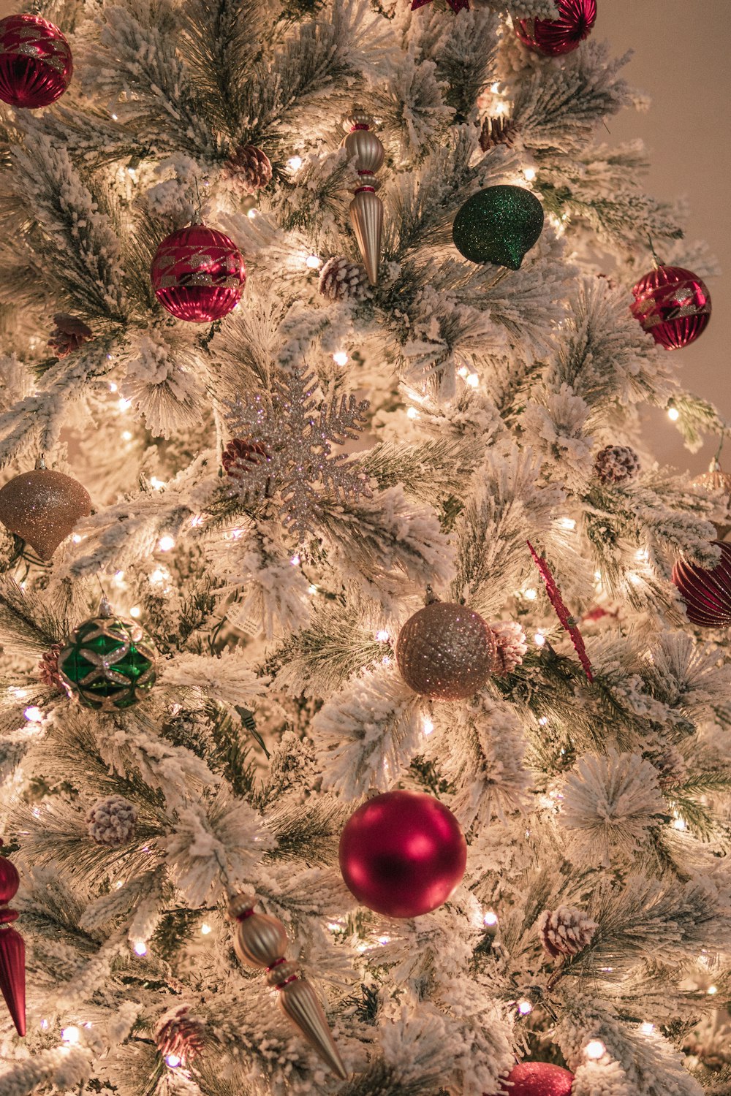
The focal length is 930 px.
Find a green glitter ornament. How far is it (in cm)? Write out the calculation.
Pixel: (107, 662)
Edge pixels: (103, 710), (105, 598)
Size in pixels = √((105 - 103)² + (710 - 598)²) = 112 px
True size ≈ 9.2 cm
Depth = focal length · true size / size in pixels = 930 · 9.2 / 112 = 76.4 cm
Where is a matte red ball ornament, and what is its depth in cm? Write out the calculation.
Pixel: (402, 854)
Edge pixels: (341, 870), (463, 836)
Size in pixels = √((463 - 341)² + (870 - 836)²) = 127 px
True size ≈ 9.9 cm
Depth = focal length · true size / size in pixels = 930 · 9.9 / 127 = 72.5 cm
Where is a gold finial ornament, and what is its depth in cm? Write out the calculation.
Pixel: (283, 977)
Edge pixels: (237, 894), (344, 1078)
Size in pixels = √((344 - 237)² + (1078 - 894)²) = 213 px
True size ≈ 15.9 cm
Depth = focal length · true size / size in pixels = 930 · 15.9 / 213 = 69.4 cm
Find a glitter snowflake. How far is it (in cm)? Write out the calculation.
Pixel: (295, 449)
Edge pixels: (278, 379), (313, 533)
Size in pixels = √((313 - 278)² + (533 - 379)²) = 158 px
True size ≈ 12.7 cm
Depth = focal length · true size / size in pixels = 930 · 12.7 / 158 = 74.8 cm
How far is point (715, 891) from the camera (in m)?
0.771
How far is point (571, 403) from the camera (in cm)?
82.1
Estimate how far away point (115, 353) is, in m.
0.831
